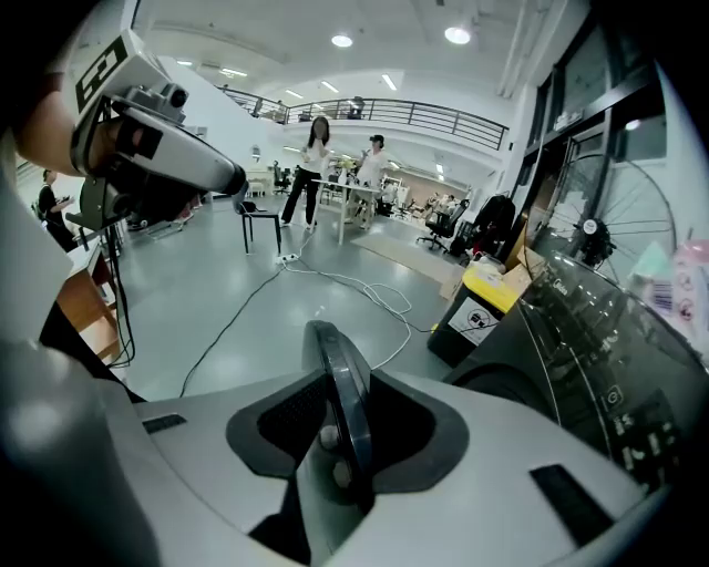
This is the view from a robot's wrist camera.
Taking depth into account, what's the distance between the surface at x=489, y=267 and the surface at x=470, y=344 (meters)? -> Roughly 0.673 m.
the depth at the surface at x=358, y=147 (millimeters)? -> Roughly 4572 mm.
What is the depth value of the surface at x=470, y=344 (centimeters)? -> Roughly 83.1 cm.
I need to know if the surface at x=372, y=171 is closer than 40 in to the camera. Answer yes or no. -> No.
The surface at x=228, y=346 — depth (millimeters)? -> Roughly 776 mm.
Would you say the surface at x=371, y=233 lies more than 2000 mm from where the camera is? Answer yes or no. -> Yes.
